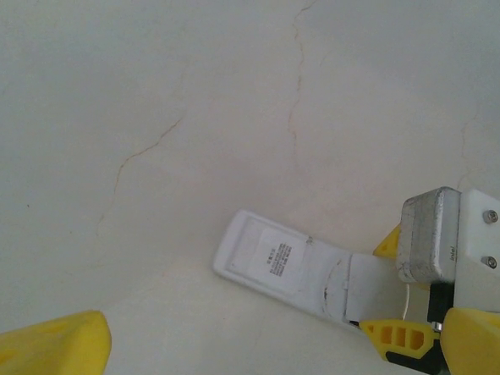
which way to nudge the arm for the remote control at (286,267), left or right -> Right
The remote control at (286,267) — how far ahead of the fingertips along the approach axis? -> 5 inches
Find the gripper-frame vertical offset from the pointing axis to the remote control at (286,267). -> Down 3 inches
